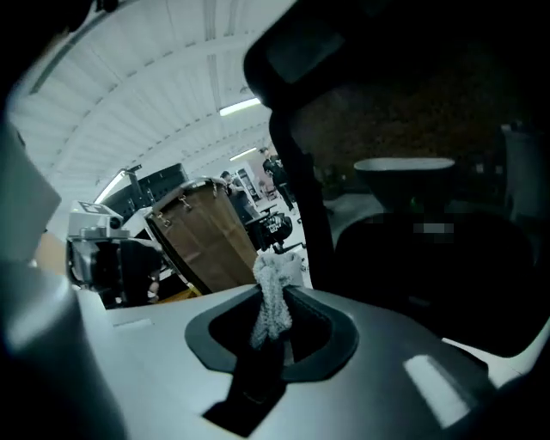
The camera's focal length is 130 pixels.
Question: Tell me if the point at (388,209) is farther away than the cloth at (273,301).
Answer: Yep.

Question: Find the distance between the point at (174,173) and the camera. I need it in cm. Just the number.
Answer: 123.9

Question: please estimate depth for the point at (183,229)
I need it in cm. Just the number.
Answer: 46.8

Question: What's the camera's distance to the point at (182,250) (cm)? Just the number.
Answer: 48.3

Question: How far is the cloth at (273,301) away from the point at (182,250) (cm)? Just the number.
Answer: 56.0

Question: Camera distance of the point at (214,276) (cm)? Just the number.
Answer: 55.9

